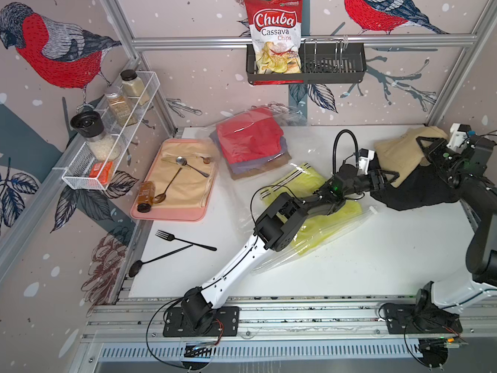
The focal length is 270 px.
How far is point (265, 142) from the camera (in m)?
1.053
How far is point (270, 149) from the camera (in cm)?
104.2
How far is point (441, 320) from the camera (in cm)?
68.2
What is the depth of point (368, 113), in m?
1.233
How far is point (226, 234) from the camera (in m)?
0.918
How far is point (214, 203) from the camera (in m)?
0.981
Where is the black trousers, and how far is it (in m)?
(422, 187), 0.956 m
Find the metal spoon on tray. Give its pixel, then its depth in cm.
(183, 162), 109.5 cm
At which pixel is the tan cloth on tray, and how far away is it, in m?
(184, 171), 1.078 m
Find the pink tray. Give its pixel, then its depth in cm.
(179, 186), 103.3 cm
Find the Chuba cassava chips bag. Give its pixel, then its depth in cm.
(276, 34), 83.8 cm
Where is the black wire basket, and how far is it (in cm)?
(324, 61), 109.4 cm
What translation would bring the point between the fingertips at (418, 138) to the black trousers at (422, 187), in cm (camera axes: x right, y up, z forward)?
4.8, -17.2, 6.4
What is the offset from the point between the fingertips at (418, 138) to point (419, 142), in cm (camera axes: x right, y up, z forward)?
-0.7, -1.3, -2.1
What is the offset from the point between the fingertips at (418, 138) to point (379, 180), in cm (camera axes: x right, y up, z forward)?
-13.2, -13.7, -1.8
